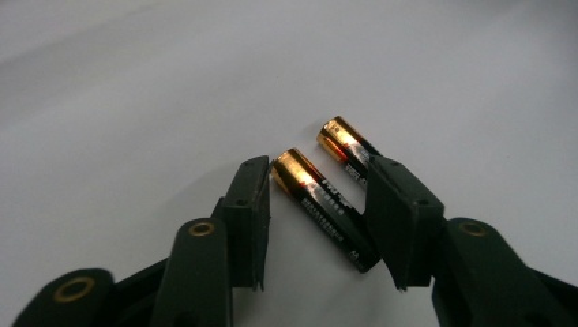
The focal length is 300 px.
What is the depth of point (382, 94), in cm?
14.3
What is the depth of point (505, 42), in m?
0.171
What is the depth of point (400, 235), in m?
0.074
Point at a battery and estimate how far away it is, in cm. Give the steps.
Position in the image: (296, 173)
Opposite edges: (280, 157), (377, 261)
Size in pixels = √((377 - 280)² + (261 - 157)²) = 142 px
Physical size ≈ 5.1 cm
Distance from the camera = focal length · physical size / size in pixels = 300 · 5.1 / 142 = 10.8 cm
